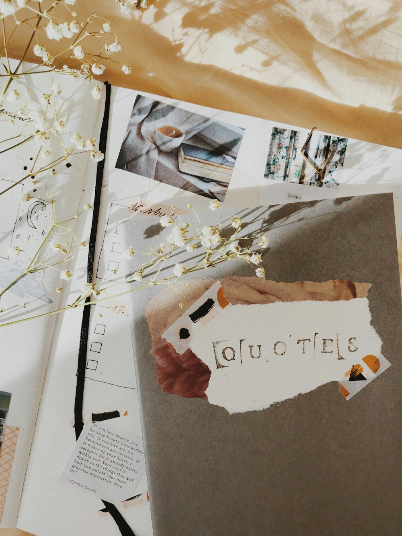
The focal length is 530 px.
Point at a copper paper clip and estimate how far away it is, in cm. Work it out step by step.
Position in the image: (307, 156)
Opposite edges: (310, 130), (322, 174)
Size in pixels = √((322 − 310)² + (174 − 130)²) = 46 px
True size ≈ 2.2 cm
Distance from the camera = focal length × true size ÷ size in pixels = 530 × 2.2 ÷ 46 = 25.3 cm
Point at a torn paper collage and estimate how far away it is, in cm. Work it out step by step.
Position in the image: (269, 339)
Opposite edges: (153, 346), (378, 337)
Size in pixels = √((378 − 153)² + (346 − 337)²) = 225 px
True size ≈ 10.3 cm
Distance from the camera = focal length × true size ÷ size in pixels = 530 × 10.3 ÷ 225 = 24.3 cm
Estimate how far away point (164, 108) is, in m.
0.26
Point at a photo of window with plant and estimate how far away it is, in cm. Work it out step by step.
Position in the image: (297, 165)
Opposite edges: (268, 154), (342, 162)
Size in pixels = √((342 − 268)² + (162 − 154)²) = 74 px
True size ≈ 3.6 cm
Distance from the camera = focal length × true size ÷ size in pixels = 530 × 3.6 ÷ 74 = 25.8 cm
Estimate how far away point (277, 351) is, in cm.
24.3
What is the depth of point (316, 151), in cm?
25.6
